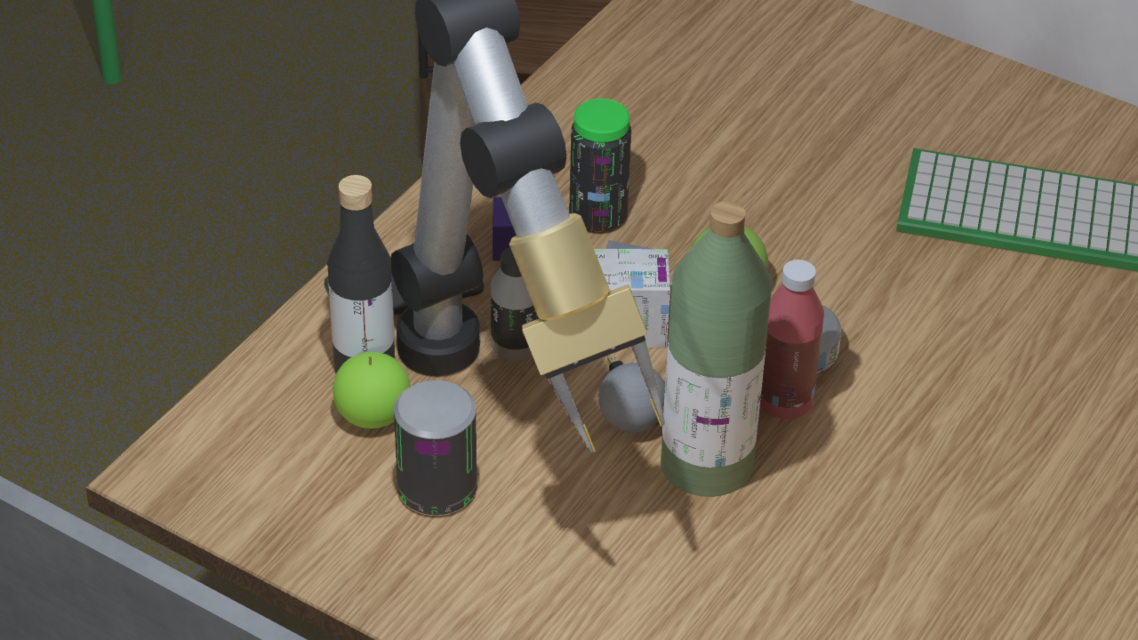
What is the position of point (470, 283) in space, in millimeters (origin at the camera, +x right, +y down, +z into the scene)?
(-94, -35, 2307)

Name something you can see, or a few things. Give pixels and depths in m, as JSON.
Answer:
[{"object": "jar", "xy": [600, 164], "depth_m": 2.451}]

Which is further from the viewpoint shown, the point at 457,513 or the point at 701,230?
the point at 701,230

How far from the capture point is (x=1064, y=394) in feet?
7.735

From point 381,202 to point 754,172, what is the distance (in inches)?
40.60

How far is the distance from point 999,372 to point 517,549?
529 millimetres

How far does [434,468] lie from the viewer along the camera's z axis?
217.6 centimetres

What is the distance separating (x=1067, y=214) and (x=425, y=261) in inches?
27.91

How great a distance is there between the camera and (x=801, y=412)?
2324 mm

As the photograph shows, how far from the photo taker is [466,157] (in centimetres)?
203.0

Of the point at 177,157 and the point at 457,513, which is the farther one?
the point at 177,157

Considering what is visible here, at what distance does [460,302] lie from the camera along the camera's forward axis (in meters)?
2.335

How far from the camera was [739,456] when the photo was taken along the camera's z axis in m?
2.223

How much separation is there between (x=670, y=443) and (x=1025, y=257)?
19.80 inches

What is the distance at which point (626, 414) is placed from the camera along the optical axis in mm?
2266

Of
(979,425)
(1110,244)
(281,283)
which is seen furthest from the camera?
(281,283)

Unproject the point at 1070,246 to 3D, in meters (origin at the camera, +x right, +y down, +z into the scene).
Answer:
(0.520, -0.076, 2.498)

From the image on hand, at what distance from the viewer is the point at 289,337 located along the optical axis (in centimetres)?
239.5
